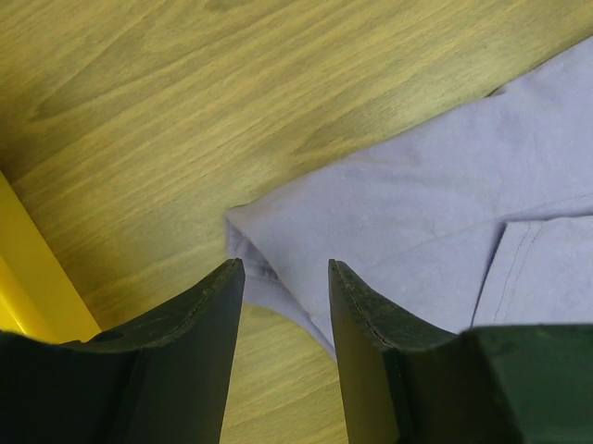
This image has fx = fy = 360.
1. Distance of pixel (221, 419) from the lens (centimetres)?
Depth: 11 centimetres.
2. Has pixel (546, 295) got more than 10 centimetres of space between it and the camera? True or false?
true
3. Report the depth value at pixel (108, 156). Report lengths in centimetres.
21 centimetres or so.
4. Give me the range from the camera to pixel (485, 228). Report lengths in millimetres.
Estimated at 215 millimetres.
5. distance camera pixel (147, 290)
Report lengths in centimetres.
That's 23 centimetres.
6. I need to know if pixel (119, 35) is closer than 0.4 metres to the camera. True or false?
true
